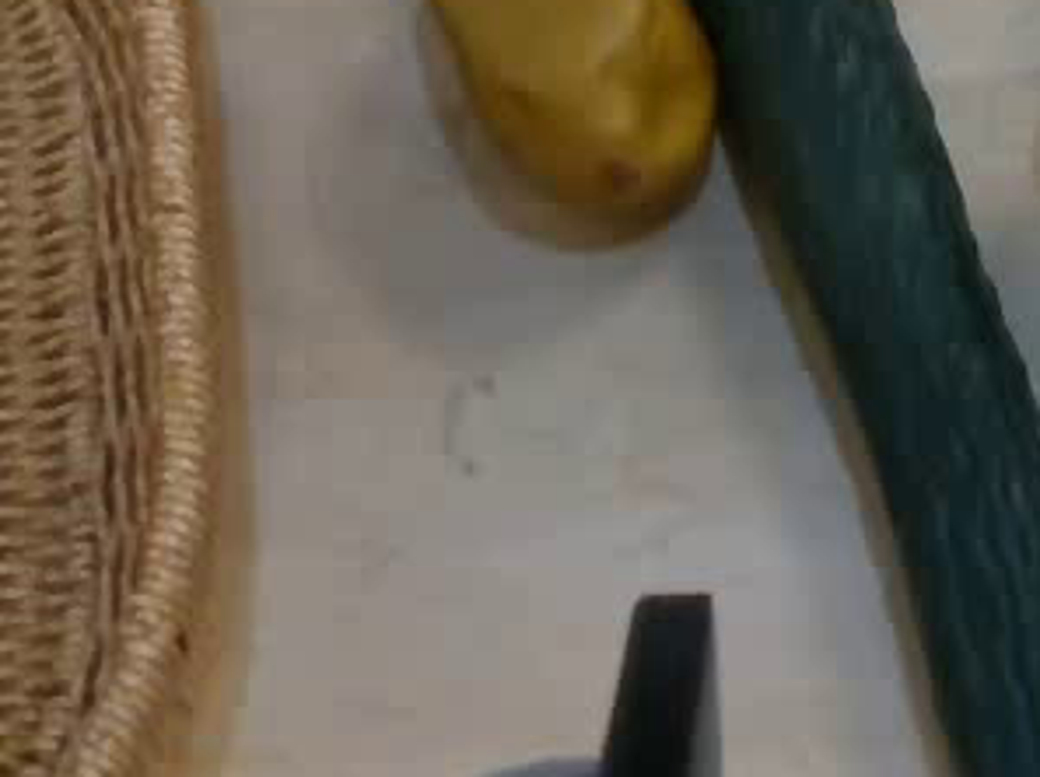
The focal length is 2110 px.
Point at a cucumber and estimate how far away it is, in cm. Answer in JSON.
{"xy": [824, 103], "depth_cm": 41.6}
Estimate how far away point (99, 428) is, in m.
0.442
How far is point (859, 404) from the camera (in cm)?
40.6
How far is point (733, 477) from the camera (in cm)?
42.9
